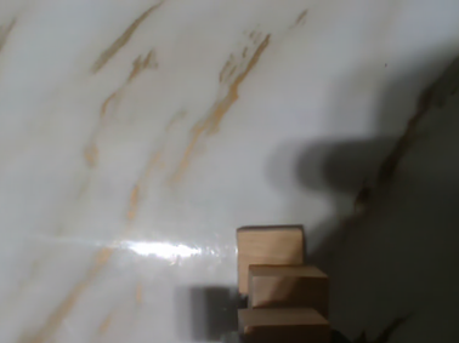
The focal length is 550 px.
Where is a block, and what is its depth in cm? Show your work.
Pixel: (271, 246)
Edges: (238, 261), (302, 261)
Size in pixels = 302 - 238 = 64 px
Real size: about 2.9 cm
Depth = focal length * real size / size in pixels = 550 * 2.9 / 64 = 24.9 cm
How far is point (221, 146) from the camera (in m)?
0.28
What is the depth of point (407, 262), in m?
0.28
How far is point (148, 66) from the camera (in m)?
0.29
